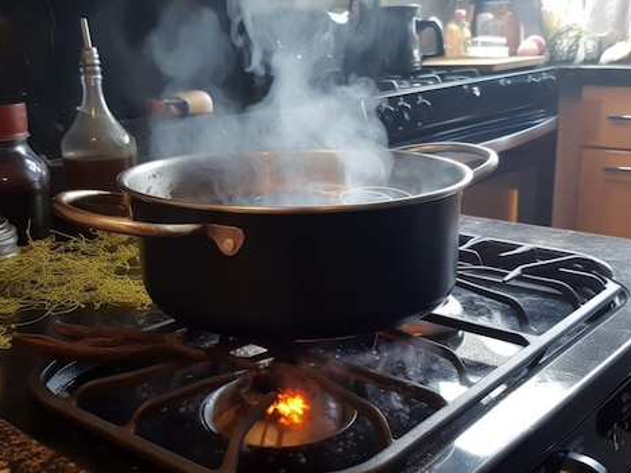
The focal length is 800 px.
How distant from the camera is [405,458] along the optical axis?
492mm

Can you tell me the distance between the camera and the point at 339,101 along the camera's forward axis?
1.46 m

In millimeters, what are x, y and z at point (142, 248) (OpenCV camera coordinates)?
(-140, 10, 641)

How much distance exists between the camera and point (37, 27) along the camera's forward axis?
3.81 feet

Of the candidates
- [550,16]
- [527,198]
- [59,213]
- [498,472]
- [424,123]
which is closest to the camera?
[498,472]

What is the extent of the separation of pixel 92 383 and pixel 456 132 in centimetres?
143

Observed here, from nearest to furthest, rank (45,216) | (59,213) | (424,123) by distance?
(59,213)
(45,216)
(424,123)

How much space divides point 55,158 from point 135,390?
2.18 feet

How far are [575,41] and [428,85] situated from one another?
38.9 inches

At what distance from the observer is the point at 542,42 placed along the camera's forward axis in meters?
2.67

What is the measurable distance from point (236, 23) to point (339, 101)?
0.24m

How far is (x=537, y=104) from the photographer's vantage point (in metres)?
2.22

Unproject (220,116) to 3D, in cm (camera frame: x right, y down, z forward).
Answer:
(-16, -20, 133)

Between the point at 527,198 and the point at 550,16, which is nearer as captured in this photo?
the point at 527,198

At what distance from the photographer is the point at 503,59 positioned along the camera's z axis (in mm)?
2265

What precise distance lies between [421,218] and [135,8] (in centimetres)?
86

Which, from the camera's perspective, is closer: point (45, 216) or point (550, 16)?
point (45, 216)

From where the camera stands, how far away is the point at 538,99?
2.22m

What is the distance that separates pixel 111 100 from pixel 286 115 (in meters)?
0.28

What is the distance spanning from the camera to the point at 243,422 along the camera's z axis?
52 centimetres

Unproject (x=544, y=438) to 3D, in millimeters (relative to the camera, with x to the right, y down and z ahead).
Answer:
(158, 140, 553)

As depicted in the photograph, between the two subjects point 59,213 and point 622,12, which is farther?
point 622,12

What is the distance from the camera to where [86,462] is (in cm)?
50
